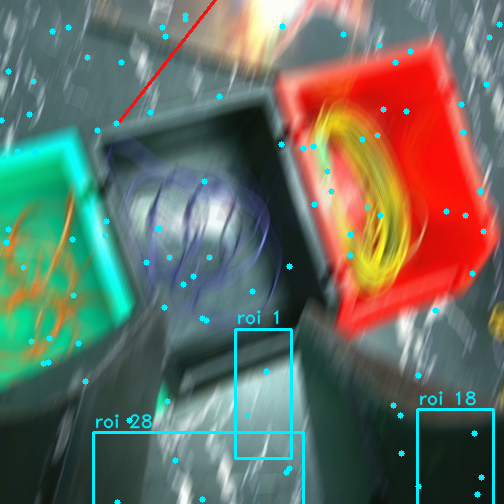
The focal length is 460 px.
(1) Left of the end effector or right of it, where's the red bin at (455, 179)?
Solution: right
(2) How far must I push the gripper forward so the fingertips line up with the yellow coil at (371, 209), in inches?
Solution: 7.1
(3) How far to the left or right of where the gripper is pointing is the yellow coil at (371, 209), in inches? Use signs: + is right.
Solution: +4.4
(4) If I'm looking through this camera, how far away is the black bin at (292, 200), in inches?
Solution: 11.1
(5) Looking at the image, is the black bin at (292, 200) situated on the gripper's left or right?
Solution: right
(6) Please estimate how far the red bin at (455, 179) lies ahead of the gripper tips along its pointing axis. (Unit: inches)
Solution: 6.3
